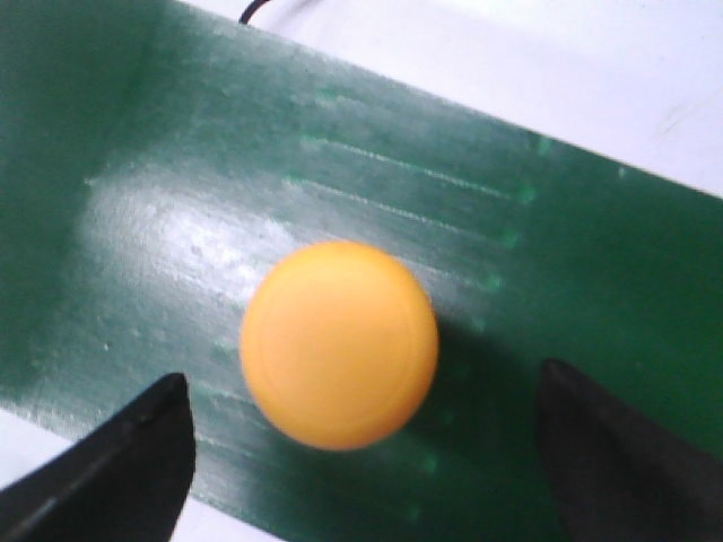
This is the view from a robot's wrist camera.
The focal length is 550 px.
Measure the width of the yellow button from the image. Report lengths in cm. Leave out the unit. 4.2
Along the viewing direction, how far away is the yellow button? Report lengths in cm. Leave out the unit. 11.4
